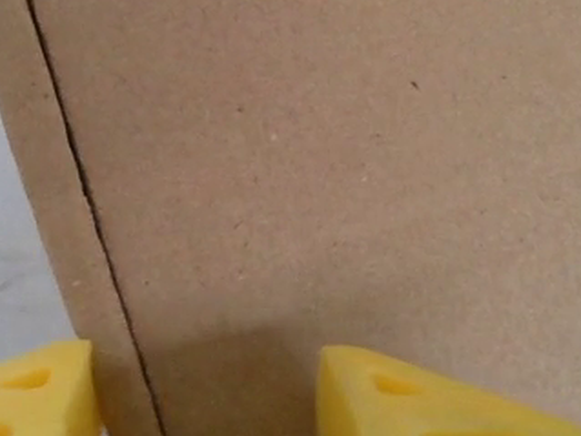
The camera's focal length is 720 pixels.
the surface at (135, 305) distance from lens: 9.2 cm
the surface at (248, 13) z-depth: 9.9 cm
the surface at (10, 415) compared to the surface at (157, 342), nearer: the surface at (10, 415)
the surface at (159, 90) depth from viewpoint: 9.5 cm
